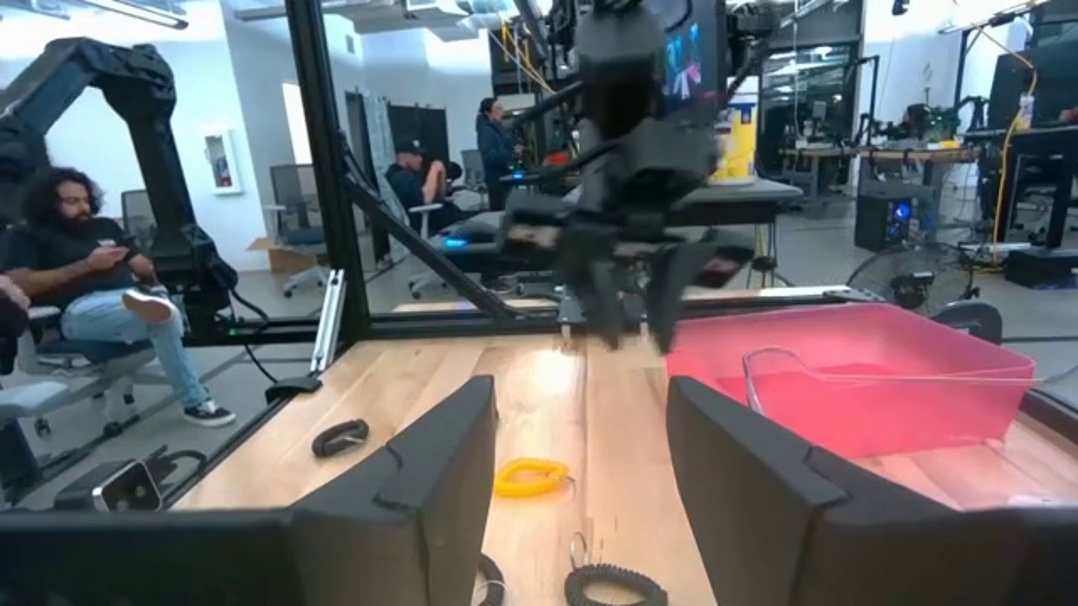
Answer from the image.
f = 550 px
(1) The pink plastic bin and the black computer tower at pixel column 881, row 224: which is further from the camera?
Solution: the black computer tower
